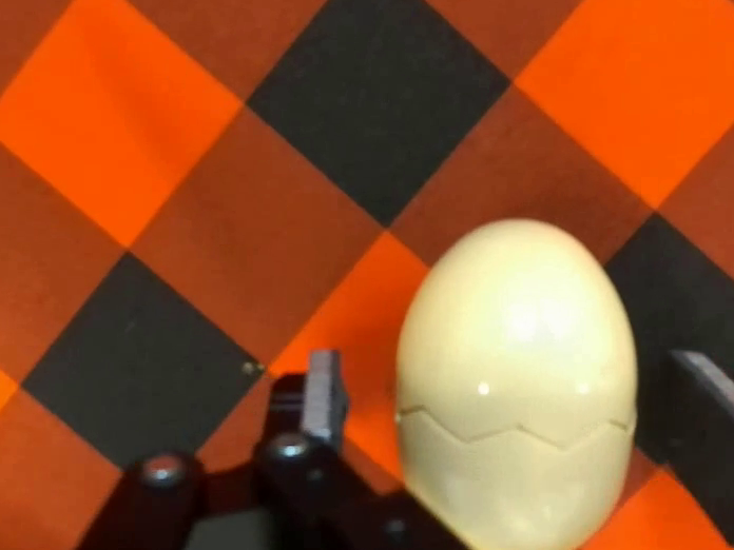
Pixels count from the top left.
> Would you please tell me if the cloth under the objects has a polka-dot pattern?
No, it has a checkered pattern.
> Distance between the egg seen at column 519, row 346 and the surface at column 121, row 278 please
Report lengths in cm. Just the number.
8.9
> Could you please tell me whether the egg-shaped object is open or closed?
Closed
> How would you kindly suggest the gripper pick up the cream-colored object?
Please grip it gently around its sides, as its smooth, rounded surface could slip.
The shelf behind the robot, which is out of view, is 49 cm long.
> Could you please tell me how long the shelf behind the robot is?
49 cm
